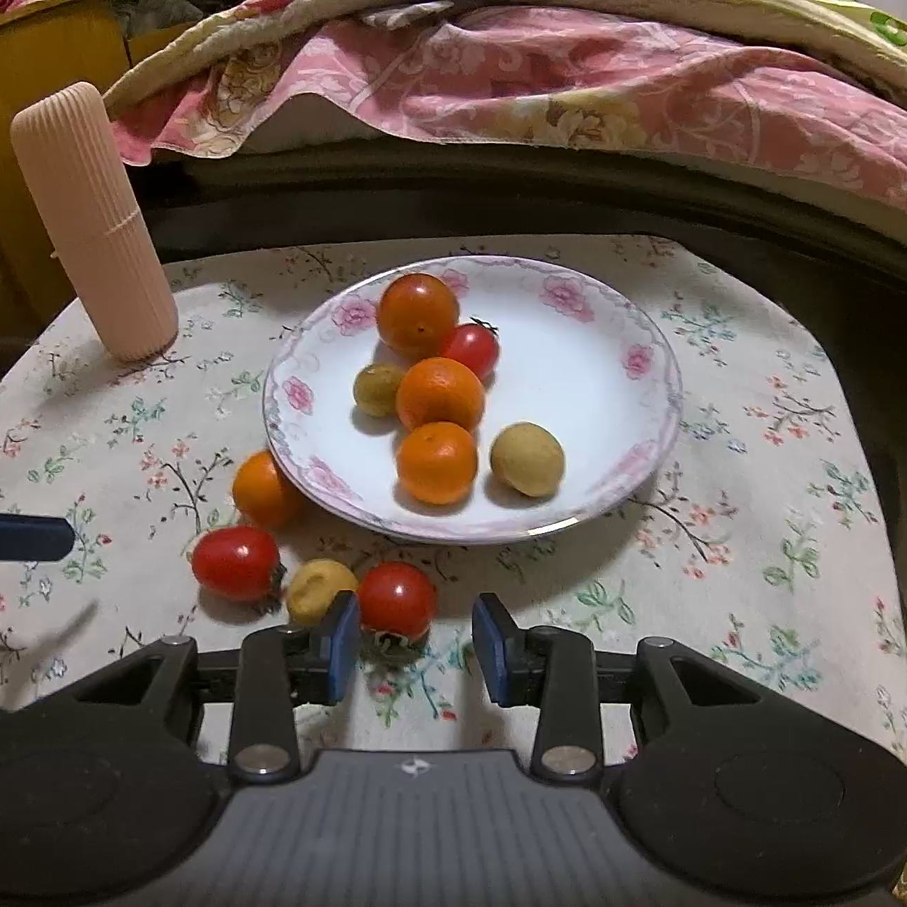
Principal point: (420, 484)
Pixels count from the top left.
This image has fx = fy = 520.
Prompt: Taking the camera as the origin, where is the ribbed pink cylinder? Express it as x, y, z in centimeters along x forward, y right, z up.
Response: (18.1, -18.9, 18.4)

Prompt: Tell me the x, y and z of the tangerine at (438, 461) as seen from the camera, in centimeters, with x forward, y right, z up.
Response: (19.1, 0.8, 0.9)

